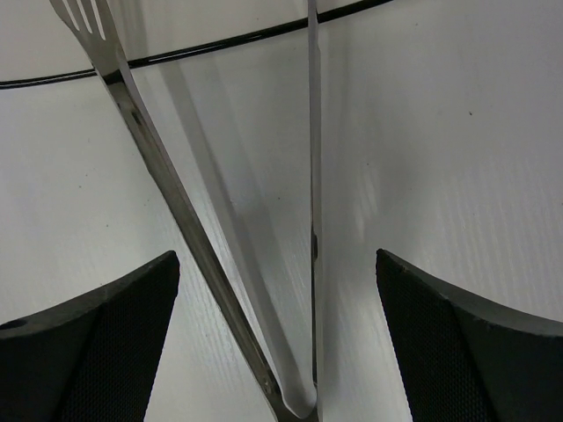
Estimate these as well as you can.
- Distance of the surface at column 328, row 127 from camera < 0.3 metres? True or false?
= true
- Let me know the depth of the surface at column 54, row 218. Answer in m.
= 0.195
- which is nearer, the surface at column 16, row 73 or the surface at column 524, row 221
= surface at column 524, row 221
